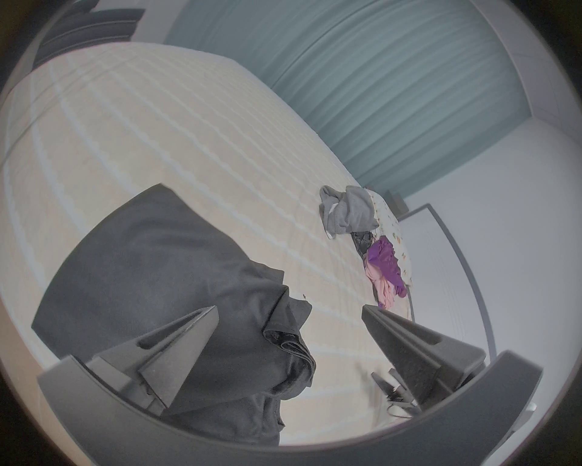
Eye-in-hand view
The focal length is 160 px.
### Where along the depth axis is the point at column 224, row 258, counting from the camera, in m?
0.185

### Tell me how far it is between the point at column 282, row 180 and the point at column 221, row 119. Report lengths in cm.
22.7

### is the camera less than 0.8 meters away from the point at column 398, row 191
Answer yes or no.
No.

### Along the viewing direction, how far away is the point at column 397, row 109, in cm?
96.0

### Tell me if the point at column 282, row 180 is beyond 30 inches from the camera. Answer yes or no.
No.

